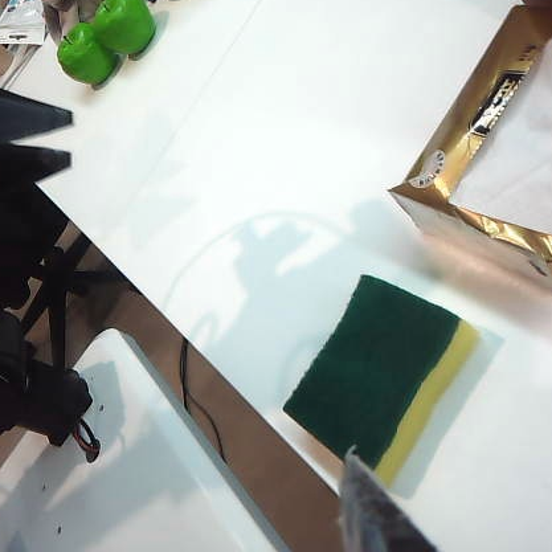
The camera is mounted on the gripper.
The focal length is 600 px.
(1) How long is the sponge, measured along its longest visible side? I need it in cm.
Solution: about 10.0 centimetres
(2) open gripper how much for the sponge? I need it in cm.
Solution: about 6.9 centimetres
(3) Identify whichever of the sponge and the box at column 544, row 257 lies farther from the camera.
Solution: the sponge
